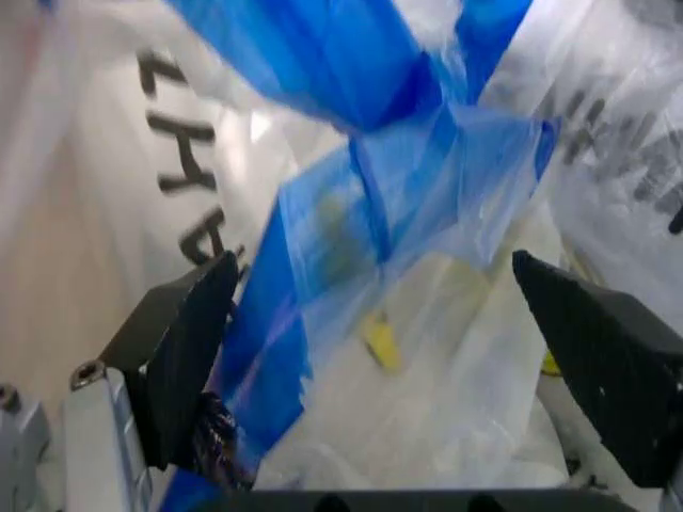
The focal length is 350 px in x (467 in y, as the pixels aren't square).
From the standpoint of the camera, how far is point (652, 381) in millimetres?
66

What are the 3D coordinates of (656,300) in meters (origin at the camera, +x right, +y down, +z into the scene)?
(0.174, 0.017, 0.187)

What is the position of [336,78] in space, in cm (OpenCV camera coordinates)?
(-0.1, -4.8, 12.4)

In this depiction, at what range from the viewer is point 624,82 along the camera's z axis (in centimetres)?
18.2

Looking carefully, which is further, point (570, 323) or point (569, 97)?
point (569, 97)

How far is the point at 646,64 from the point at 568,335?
0.16 m

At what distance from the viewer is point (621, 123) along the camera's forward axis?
0.18 m

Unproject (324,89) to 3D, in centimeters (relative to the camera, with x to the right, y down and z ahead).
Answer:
(-0.5, -4.6, 12.5)

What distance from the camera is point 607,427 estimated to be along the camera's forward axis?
0.08 meters

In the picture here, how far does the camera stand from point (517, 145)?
135 mm

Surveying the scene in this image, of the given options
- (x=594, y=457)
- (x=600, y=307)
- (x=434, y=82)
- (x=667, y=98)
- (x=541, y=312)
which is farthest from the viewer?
(x=594, y=457)

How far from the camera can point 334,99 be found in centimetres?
12.9

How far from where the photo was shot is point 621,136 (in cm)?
18.4

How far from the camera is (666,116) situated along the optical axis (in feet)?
0.57

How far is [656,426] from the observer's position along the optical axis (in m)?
0.07

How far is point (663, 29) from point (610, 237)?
8.0 centimetres

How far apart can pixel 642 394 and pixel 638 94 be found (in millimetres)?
169

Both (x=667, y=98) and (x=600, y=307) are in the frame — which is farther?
(x=667, y=98)

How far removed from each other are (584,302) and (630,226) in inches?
5.69

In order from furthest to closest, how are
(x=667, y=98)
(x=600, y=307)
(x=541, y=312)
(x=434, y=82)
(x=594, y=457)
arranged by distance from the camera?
(x=594, y=457) > (x=667, y=98) > (x=434, y=82) > (x=541, y=312) > (x=600, y=307)

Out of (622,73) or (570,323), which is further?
(622,73)

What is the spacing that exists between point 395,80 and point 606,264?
0.509 feet

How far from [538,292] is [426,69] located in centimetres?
7.3
